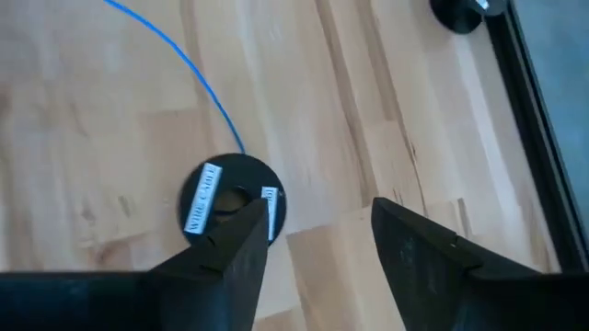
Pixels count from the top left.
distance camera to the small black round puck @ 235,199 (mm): 203
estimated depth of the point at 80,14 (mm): 194
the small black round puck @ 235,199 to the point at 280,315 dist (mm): 86
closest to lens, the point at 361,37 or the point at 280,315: point at 280,315
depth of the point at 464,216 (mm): 259
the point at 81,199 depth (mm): 178
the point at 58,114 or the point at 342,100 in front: point at 58,114
